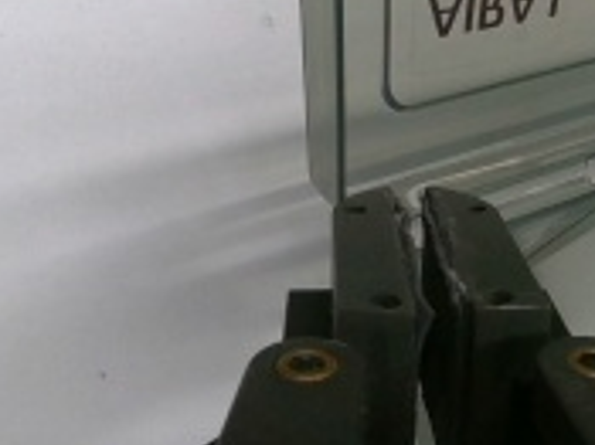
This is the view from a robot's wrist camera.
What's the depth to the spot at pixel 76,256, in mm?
140 millimeters from the camera.

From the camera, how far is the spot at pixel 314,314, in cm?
It's 9.4 centimeters away.

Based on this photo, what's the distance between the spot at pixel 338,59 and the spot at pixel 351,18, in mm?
Just about 6 millimeters.

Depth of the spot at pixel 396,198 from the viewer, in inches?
The depth is 4.3 inches.

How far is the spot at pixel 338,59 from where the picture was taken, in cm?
I'd estimate 10.1 centimeters.

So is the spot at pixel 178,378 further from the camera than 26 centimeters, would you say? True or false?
false

